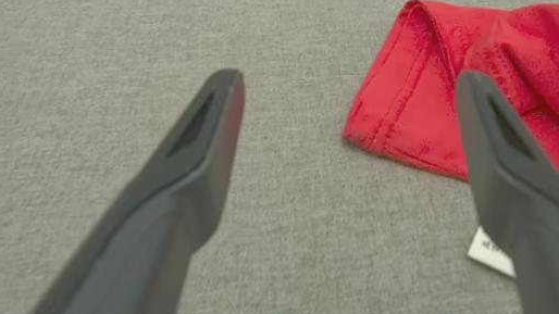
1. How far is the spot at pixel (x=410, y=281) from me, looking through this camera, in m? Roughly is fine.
0.17 meters.
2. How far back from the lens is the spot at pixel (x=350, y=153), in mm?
205 millimeters.
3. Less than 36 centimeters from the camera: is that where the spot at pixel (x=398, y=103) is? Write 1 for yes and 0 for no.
1
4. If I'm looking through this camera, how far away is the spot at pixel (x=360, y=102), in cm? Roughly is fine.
20 centimeters.
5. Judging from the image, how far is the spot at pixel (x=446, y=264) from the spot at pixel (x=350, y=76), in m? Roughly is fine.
0.09 meters.
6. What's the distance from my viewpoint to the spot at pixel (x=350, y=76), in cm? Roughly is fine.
23 centimeters.
